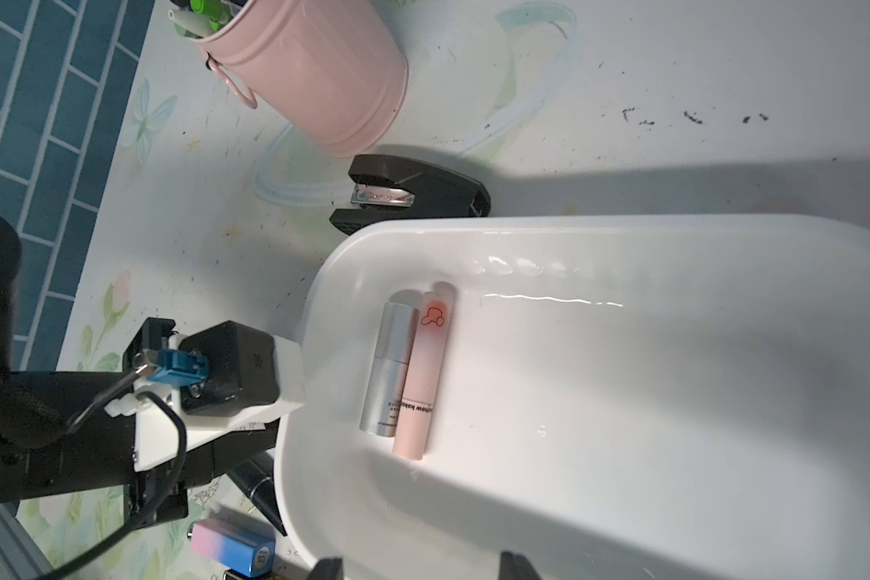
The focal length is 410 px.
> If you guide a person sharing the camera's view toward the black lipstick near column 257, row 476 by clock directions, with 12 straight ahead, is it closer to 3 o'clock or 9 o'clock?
9 o'clock.
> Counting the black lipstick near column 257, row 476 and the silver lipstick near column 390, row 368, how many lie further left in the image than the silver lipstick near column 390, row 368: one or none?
One.
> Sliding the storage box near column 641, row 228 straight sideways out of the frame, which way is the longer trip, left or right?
Left.
